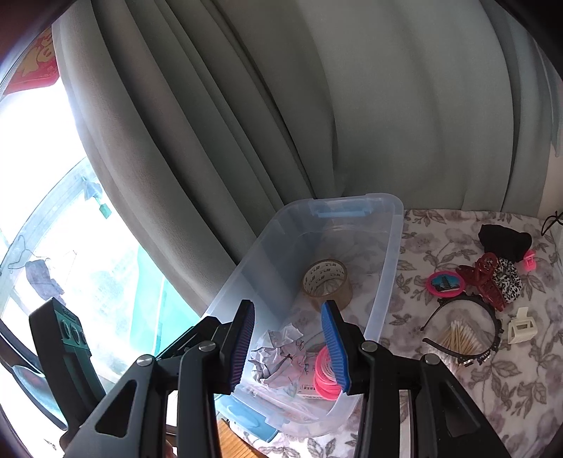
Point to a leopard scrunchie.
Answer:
[508,282]

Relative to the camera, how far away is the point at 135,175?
194 mm

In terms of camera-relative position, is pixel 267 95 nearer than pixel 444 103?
No

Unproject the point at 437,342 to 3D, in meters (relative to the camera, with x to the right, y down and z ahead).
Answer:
(0.215, 0.134, 0.229)

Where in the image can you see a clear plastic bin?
(394, 225)

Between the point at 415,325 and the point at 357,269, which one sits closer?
the point at 415,325

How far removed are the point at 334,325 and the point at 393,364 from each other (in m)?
0.04

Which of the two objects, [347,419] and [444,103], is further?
[444,103]

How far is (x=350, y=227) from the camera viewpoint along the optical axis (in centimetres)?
34.2

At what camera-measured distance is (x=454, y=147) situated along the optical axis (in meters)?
0.28

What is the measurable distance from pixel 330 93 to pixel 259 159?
202mm

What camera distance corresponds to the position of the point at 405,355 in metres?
0.25

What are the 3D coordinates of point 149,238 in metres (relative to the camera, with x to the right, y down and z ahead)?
(-0.183, -0.013, 0.250)

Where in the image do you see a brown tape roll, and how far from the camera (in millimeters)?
(326,278), 410 millimeters

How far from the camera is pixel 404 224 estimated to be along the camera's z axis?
43.6 cm

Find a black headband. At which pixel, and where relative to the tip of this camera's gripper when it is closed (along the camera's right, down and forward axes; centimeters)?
(460, 327), offset (25.1, 7.8, 8.9)

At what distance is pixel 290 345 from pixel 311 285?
0.14m

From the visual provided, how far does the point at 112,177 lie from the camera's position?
196 mm

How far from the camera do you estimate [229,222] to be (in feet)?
1.03

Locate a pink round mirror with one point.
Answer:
[446, 284]

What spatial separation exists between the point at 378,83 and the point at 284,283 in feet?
1.27

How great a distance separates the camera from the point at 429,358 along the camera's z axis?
63mm
